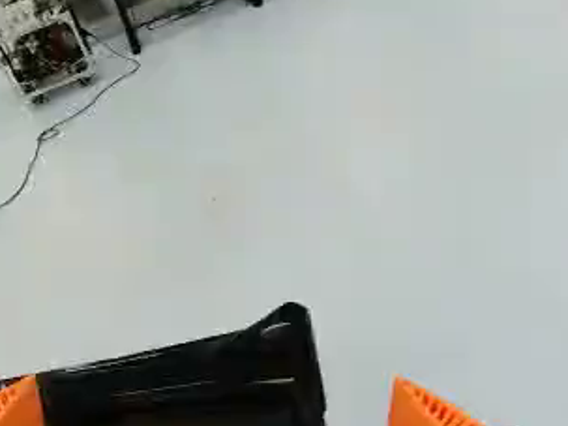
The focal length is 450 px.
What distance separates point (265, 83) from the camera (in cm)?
242.2

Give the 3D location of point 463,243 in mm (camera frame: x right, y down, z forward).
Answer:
(496, 92, 1341)

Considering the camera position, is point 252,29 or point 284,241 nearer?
point 284,241

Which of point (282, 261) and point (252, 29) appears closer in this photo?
point (282, 261)

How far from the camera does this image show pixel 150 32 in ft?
11.602

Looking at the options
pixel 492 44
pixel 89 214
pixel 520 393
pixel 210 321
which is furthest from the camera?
pixel 492 44

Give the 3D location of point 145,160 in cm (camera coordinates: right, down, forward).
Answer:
(-64.1, -24.0, 205.8)

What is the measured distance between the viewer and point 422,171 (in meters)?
1.631

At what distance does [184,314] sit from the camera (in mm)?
1264

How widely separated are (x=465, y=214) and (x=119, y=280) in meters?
1.101

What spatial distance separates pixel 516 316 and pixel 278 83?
1649mm

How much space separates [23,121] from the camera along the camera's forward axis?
9.016 ft

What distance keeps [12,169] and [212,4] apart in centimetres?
218.4

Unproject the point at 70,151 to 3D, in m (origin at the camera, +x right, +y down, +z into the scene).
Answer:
(-1.115, -0.326, 2.283)

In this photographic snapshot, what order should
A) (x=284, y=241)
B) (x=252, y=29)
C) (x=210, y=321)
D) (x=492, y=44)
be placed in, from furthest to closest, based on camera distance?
(x=252, y=29) → (x=492, y=44) → (x=284, y=241) → (x=210, y=321)

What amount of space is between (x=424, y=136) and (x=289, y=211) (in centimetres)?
59.7

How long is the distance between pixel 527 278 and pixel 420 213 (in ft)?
1.179

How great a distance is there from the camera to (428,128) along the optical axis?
6.015 feet

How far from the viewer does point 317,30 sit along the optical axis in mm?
2819

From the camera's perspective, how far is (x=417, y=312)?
1.172 metres

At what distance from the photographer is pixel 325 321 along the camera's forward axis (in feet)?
3.883

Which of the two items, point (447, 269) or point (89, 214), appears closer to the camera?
point (447, 269)

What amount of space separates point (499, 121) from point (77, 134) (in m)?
2.001
